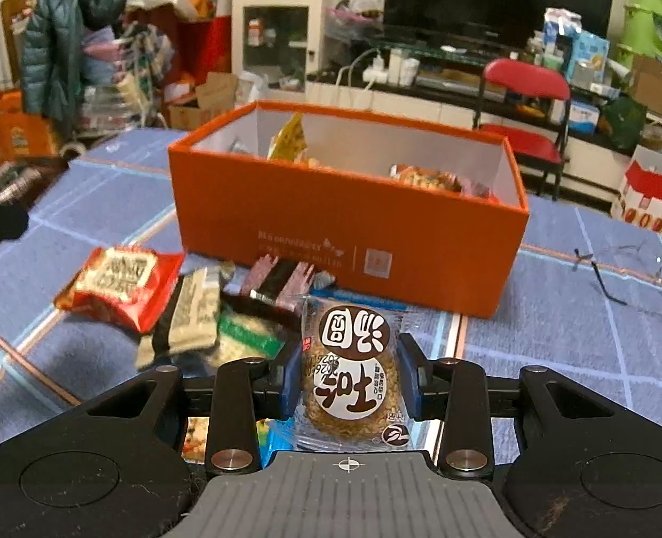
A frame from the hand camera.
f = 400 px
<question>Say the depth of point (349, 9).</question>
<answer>144.9 centimetres</answer>
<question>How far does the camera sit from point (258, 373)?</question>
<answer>9.9 centimetres</answer>
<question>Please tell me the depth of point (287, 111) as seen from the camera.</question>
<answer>42.6 centimetres</answer>
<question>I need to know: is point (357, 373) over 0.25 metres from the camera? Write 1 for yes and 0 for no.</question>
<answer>0</answer>
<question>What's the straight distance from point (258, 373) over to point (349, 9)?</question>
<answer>176.7 centimetres</answer>
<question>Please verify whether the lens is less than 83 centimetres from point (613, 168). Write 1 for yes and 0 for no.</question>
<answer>0</answer>
